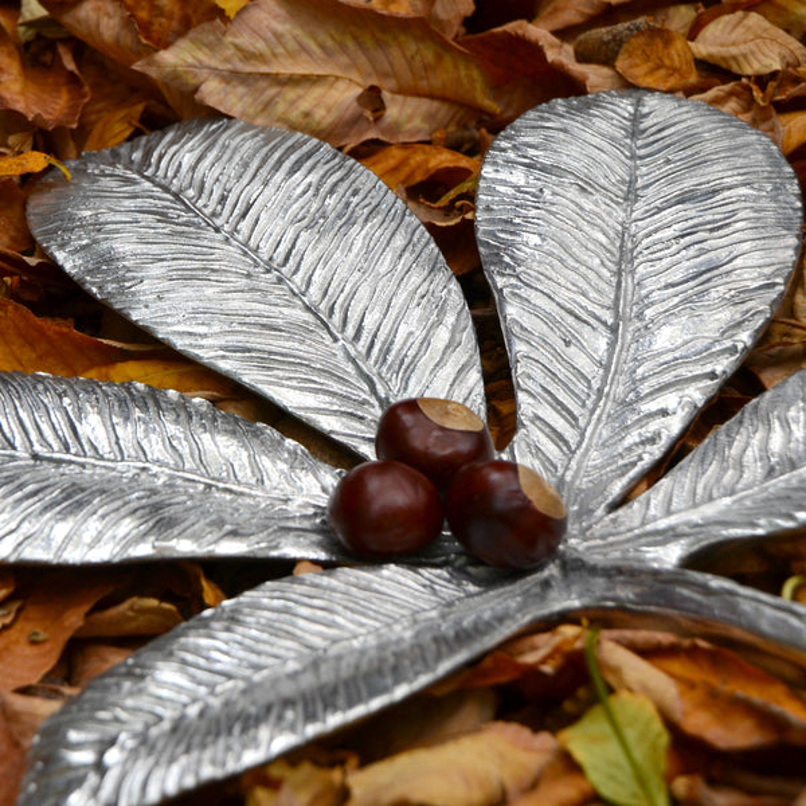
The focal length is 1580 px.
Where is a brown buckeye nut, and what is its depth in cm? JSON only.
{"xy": [505, 513], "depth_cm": 39.4}
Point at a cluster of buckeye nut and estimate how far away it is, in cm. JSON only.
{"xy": [443, 489], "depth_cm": 41.7}
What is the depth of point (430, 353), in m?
0.46
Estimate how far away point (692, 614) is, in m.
0.39
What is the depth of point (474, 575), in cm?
40.9
